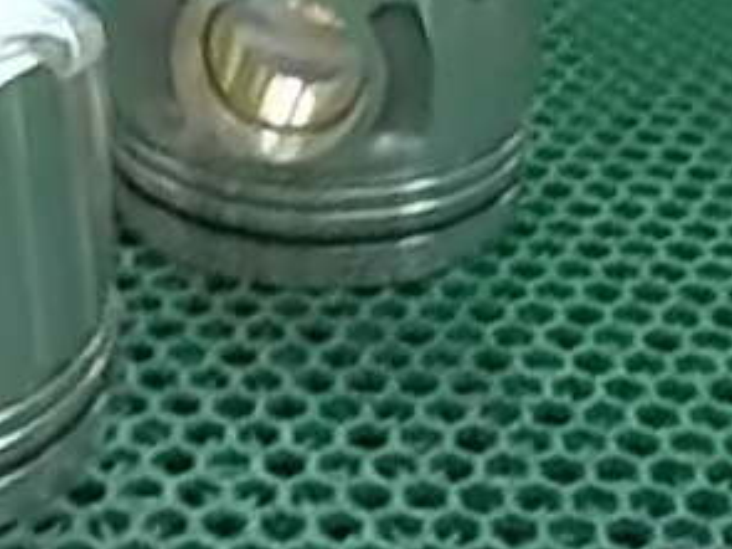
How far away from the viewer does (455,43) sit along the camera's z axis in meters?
0.422

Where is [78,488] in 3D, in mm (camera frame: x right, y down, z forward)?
(-60, 44, 379)

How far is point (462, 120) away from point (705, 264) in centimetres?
7.4

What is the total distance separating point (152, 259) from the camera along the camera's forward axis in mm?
451

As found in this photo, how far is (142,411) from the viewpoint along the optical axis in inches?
15.71

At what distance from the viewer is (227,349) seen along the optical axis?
422 mm

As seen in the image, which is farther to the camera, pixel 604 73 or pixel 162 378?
pixel 604 73

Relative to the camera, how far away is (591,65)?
0.553 meters

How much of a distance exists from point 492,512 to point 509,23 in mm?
120

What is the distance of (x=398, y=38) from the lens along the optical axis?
41.2 centimetres

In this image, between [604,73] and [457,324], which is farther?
[604,73]

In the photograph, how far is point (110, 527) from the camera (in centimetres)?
37.0

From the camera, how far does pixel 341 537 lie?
37.1 cm

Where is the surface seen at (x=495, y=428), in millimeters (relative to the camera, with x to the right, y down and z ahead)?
(28, 34, 402)

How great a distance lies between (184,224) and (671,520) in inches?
5.62

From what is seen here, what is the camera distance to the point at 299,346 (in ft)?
1.394

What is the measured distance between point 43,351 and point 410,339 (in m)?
0.103

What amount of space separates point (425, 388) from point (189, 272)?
7.1cm

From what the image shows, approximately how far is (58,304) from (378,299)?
0.348ft

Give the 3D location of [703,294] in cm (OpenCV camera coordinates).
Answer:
(8.2, 0.5, 45.2)
